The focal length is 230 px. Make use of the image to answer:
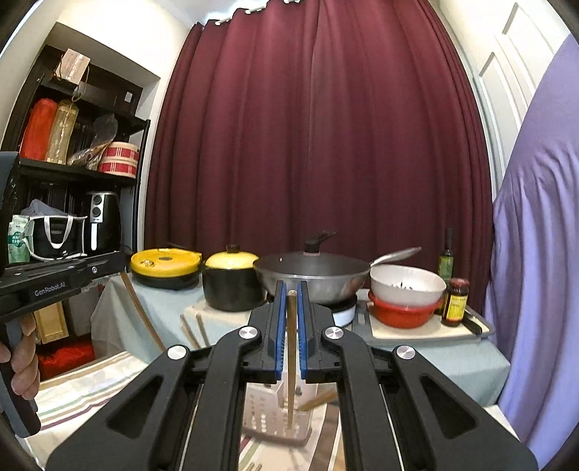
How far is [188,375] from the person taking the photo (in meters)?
0.062

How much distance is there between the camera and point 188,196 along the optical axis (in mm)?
1148

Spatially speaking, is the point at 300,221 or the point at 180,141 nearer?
the point at 300,221

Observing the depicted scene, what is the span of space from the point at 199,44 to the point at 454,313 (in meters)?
1.926

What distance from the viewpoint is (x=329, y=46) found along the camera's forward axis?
84.5 centimetres

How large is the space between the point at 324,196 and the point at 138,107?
4.547 feet

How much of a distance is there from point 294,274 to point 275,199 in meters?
0.577

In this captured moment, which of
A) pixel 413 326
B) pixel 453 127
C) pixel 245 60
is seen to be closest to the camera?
pixel 413 326

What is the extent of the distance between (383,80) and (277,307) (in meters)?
1.130

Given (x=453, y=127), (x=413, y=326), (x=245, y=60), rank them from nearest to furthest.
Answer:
(x=413, y=326), (x=453, y=127), (x=245, y=60)

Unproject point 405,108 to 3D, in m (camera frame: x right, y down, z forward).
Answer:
(0.508, -0.556, 0.800)

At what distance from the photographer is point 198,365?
6.8 cm

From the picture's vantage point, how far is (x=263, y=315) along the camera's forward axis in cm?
9.6

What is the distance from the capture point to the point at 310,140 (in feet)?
3.055

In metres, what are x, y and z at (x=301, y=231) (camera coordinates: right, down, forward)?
(0.053, -0.019, 1.008)

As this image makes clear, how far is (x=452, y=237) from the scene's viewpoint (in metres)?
0.557

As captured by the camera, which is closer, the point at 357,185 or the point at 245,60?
the point at 357,185

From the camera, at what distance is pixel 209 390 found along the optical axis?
52mm

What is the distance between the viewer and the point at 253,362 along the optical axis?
2.74 inches

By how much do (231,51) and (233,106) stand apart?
0.426 meters

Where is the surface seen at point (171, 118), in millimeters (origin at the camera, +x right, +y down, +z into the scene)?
(-711, -696, 1106)

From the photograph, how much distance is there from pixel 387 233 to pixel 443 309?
16.64 inches
